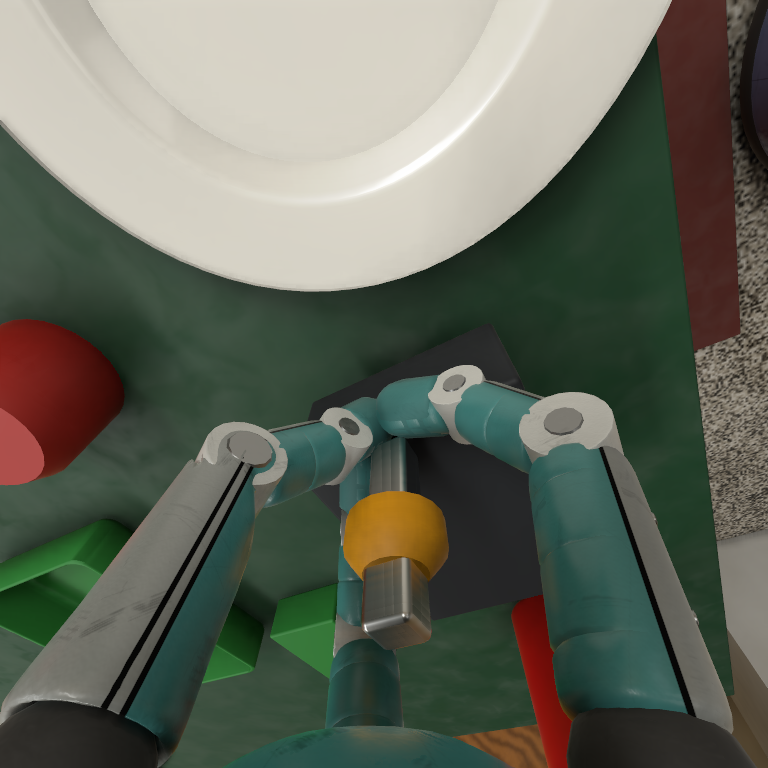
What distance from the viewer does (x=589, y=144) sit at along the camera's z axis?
0.473ft

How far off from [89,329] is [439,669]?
0.432 m

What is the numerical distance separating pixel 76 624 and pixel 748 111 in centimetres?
111.7

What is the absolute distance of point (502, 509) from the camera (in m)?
0.156

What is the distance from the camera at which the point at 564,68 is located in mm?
120

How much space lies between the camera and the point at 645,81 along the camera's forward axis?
0.439 feet

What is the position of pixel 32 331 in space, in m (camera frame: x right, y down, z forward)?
(-0.165, -0.025, 0.180)

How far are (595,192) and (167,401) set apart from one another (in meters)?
0.231

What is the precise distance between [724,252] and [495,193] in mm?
1075

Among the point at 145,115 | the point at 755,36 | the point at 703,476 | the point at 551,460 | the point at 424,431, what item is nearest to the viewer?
the point at 551,460

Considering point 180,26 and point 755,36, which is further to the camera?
point 755,36

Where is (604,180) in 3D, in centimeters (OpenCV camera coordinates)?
(8.7, -8.0, 15.1)

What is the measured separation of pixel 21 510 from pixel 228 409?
18.9 cm

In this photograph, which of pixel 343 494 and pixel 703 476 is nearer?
pixel 343 494

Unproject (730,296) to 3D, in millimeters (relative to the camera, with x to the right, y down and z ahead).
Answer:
(846, -214, 937)

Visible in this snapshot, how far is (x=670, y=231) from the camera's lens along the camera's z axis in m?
0.160

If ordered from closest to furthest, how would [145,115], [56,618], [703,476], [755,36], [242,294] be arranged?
[145,115], [242,294], [703,476], [56,618], [755,36]

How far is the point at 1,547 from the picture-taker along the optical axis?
0.292 metres

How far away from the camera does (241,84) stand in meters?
0.132

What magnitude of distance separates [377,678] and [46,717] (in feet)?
0.259

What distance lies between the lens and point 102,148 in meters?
0.134

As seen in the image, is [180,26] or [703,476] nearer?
[180,26]

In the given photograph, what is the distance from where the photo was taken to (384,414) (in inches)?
4.55
